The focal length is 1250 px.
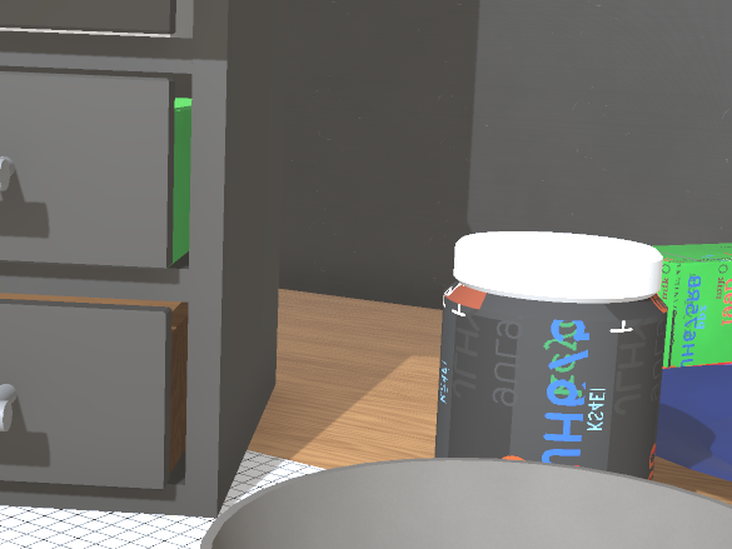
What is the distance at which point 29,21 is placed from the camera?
451 mm

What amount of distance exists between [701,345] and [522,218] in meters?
0.222

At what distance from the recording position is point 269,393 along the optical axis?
673 mm

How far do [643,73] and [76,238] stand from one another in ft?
1.708

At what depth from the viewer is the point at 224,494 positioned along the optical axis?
1.673 feet

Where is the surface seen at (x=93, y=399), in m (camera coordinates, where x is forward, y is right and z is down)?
(0.473, -0.104, 0.048)

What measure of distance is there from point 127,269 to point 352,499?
5.78 inches

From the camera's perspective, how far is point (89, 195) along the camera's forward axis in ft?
1.510

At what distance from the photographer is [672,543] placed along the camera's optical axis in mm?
374

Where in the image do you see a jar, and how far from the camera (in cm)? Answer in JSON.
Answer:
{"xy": [552, 352], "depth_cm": 41.3}

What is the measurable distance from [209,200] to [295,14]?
1.780 ft

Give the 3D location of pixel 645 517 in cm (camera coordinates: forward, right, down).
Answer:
(38.2, 8.6, 7.5)

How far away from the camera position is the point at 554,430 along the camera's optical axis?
1.368ft

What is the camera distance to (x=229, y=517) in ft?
1.109

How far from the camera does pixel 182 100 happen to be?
673mm
